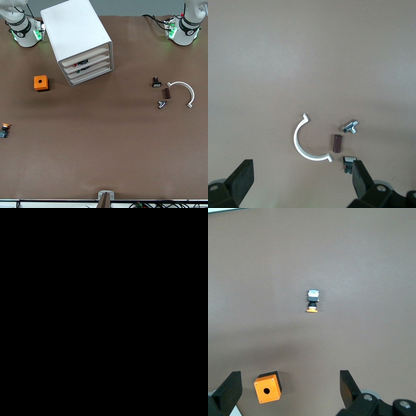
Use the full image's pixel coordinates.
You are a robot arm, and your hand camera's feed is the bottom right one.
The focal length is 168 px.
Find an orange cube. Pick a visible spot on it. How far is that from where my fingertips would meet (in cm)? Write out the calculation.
Where the fingertips would meet: pixel (290, 373), depth ~ 16.4 cm
Orange cube: pixel (267, 387), depth ~ 56.8 cm
Forward = object depth - fingertip depth = 56.8 - 16.4 = 40.4 cm
Right of the fingertips ~ -10.6 cm
Down from the fingertips ~ 19.4 cm
Straight-line distance = sqrt(forward**2 + right**2 + down**2) = sqrt(40.4**2 + (-10.6)**2 + 19.4**2) = 46.1 cm
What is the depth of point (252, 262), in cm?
59.9
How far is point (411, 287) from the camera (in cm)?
58.1
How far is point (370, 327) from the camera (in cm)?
59.7
